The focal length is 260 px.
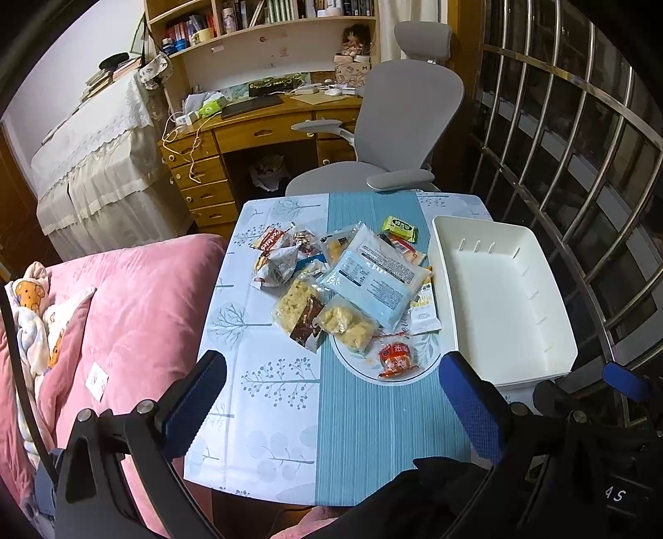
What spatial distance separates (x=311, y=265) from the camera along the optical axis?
1.569 feet

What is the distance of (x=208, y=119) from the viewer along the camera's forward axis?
1021mm

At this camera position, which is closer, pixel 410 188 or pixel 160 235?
pixel 410 188

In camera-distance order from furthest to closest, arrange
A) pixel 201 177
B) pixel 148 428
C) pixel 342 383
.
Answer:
pixel 201 177 > pixel 342 383 > pixel 148 428

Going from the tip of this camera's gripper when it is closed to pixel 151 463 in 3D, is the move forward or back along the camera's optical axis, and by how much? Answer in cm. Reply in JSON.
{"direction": "back", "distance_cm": 8.8}

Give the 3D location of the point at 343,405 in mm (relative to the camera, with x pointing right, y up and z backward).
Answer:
(19, -184, -350)

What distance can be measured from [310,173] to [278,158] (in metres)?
0.672

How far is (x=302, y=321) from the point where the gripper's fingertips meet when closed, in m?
0.270

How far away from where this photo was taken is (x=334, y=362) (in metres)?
0.391

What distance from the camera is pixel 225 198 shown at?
1.334 metres

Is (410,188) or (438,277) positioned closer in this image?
(438,277)

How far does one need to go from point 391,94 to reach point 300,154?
0.918m

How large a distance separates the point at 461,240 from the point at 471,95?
0.653m

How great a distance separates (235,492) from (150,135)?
1592 mm

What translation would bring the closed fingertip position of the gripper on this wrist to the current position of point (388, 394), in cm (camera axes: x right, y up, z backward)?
(8.7, -13.5, -22.4)

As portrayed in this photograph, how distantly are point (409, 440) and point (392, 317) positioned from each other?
19.8 centimetres

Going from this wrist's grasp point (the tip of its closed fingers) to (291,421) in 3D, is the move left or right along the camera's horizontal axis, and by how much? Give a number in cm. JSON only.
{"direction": "left", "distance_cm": 5.7}

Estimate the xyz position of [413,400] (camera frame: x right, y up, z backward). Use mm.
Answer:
(126, -179, -344)

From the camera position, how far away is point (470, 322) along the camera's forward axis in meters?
0.408

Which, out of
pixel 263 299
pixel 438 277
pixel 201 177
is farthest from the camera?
pixel 201 177

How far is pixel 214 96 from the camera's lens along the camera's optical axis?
1032mm

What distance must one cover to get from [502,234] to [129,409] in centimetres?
98.4

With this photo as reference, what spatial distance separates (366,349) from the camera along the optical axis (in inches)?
15.70

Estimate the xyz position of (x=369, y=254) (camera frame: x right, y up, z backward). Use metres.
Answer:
(0.066, 0.046, -0.427)

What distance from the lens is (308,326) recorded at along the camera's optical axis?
1.302 ft

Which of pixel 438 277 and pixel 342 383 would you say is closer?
pixel 342 383

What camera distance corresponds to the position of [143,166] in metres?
1.018
